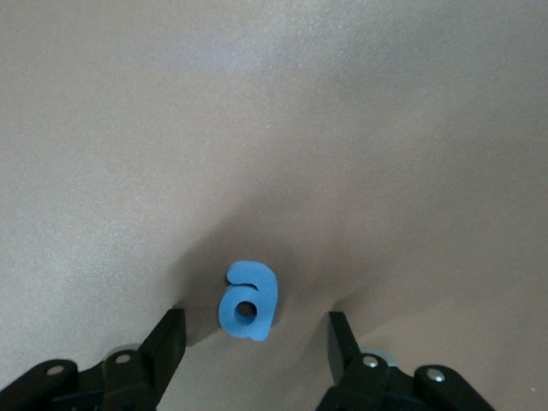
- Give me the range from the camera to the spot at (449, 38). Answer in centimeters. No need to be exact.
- 13 centimeters.
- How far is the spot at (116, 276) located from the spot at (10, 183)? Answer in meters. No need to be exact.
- 0.06 meters.
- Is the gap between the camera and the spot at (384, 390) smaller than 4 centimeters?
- No.
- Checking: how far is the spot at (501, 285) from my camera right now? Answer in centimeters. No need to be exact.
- 15 centimeters.
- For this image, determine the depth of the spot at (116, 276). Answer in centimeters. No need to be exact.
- 15 centimeters.
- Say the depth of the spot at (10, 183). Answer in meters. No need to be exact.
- 0.14 meters.
